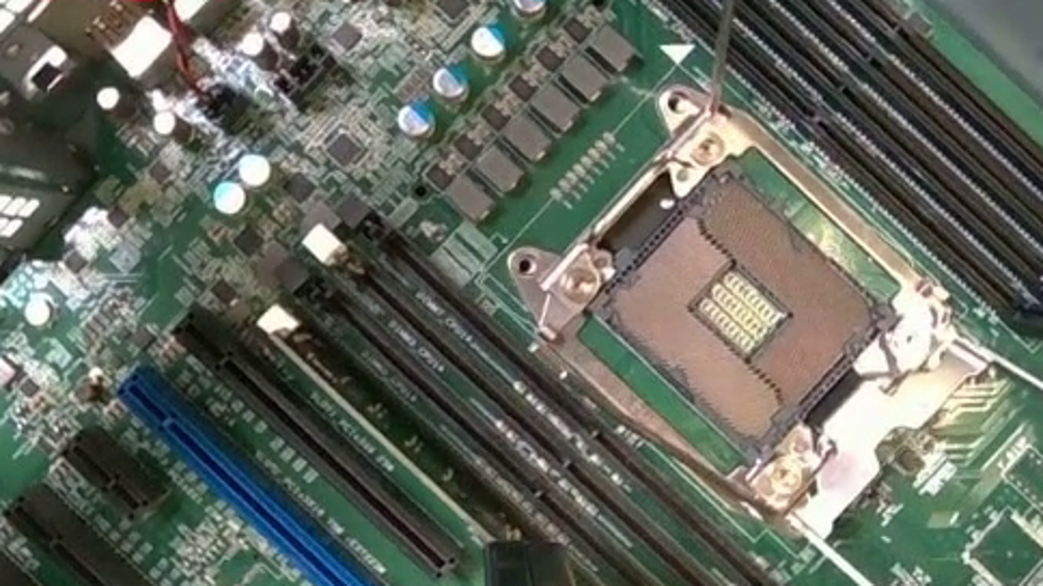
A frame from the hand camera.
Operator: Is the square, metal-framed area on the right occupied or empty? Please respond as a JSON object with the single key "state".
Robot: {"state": "empty"}
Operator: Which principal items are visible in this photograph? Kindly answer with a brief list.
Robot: Motherboard, CPU socket, memory slots, expansion slots, capacitors
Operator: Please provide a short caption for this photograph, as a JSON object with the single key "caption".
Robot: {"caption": "Close-up of a green computer motherboard with an exposed CPU socket"}
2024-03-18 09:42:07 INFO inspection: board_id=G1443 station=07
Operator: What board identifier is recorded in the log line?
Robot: G1443
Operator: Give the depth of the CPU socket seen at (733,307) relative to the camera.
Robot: 21.5 centimetres.
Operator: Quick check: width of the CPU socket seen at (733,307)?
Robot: 8.8 centimetres.
